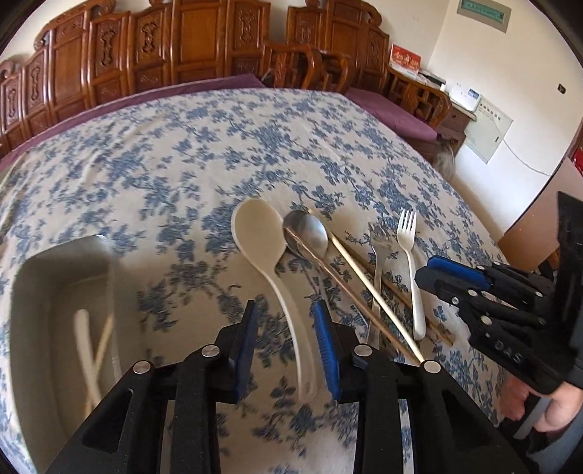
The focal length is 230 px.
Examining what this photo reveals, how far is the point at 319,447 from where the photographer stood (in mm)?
113

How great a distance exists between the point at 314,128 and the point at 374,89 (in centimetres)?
123.6

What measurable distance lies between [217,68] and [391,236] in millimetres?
1144

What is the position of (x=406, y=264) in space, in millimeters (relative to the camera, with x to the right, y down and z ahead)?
(127, 29, 233)

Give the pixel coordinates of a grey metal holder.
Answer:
(61,294)

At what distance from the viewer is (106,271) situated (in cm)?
15.3

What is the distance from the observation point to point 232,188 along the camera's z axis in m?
0.26

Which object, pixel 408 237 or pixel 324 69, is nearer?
pixel 408 237

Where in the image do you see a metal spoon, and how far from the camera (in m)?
(306, 230), 0.217 m

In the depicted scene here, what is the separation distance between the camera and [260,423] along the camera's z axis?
0.396 ft

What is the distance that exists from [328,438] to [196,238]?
0.20 metres

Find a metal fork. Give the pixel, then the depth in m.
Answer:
(378, 252), 0.216 m

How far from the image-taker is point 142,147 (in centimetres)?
28.8

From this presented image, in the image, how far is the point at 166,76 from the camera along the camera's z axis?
31.38 inches

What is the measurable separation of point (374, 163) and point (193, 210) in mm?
290

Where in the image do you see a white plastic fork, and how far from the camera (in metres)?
(407, 247), 0.245 metres

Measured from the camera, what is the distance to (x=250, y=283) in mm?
189

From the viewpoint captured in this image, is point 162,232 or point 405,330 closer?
point 405,330

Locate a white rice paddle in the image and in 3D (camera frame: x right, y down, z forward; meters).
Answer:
(265, 245), at (-0.023, 0.007, 0.202)

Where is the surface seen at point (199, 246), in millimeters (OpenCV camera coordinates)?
(-84, 8, 202)

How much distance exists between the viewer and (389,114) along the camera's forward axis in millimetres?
863

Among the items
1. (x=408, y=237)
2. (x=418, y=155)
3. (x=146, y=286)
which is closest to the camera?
(x=146, y=286)
